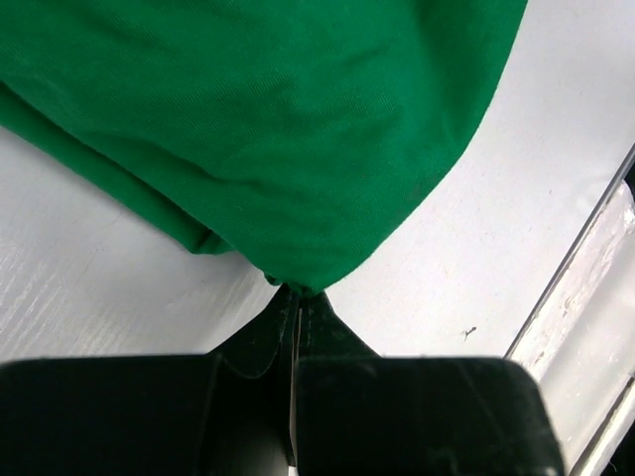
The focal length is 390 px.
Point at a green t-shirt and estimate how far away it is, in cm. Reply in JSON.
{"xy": [279, 131], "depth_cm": 10.7}
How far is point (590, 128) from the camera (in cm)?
28.3
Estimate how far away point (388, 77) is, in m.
0.122
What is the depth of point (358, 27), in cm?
11.6
